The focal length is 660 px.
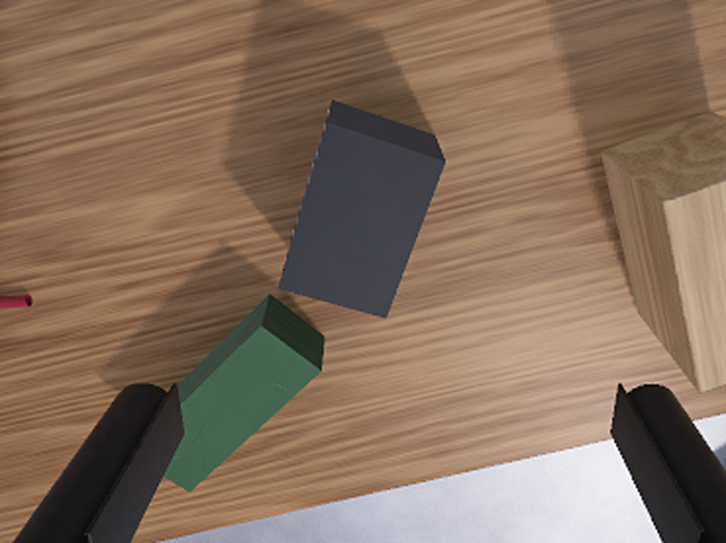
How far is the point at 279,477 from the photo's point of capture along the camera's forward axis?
0.296m

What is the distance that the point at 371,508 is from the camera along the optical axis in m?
0.305

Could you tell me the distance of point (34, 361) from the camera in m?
0.270

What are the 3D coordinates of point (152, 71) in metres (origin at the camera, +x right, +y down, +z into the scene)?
(-0.068, -0.065, 0.222)

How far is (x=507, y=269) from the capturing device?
0.252 m

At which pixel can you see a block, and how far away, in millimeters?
(362, 210), 206 millimeters

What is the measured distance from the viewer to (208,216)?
24.3cm

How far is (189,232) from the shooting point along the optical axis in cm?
24.6

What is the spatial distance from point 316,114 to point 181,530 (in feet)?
0.664

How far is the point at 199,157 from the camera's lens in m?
0.234

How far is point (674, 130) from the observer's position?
223 millimetres

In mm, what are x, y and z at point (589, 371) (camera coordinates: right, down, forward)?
(96, 42, 272)
